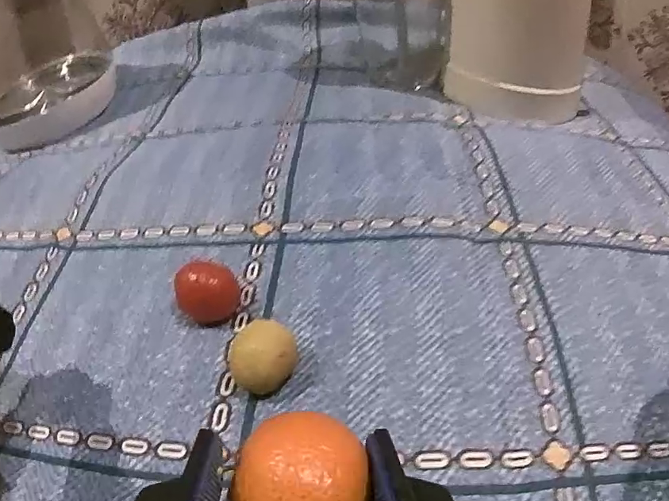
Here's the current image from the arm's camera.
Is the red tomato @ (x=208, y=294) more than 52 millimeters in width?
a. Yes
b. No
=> b.
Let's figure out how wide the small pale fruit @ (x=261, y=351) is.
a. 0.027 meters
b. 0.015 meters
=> a.
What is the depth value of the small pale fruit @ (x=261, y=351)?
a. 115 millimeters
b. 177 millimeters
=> b.
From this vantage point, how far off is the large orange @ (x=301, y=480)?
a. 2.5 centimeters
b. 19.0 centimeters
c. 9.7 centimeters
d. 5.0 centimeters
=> c.
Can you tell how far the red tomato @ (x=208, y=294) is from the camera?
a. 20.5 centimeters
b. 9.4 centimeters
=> a.
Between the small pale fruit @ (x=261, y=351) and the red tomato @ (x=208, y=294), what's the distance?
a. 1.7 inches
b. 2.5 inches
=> a.
